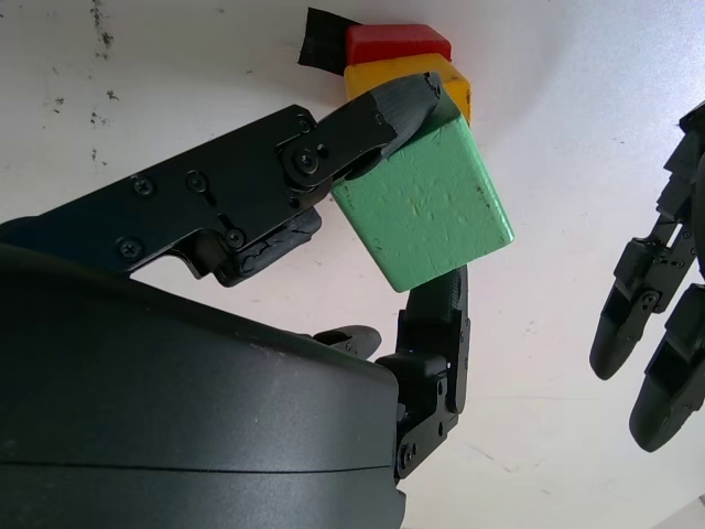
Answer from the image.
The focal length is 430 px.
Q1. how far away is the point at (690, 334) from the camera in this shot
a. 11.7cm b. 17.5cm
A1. b

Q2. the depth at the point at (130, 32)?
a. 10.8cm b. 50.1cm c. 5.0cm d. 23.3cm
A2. d

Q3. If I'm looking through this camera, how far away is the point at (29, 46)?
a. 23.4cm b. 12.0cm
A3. a

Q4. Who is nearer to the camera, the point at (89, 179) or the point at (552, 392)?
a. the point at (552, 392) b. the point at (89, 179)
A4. b

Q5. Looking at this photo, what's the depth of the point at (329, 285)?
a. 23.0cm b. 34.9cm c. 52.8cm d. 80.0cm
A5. b

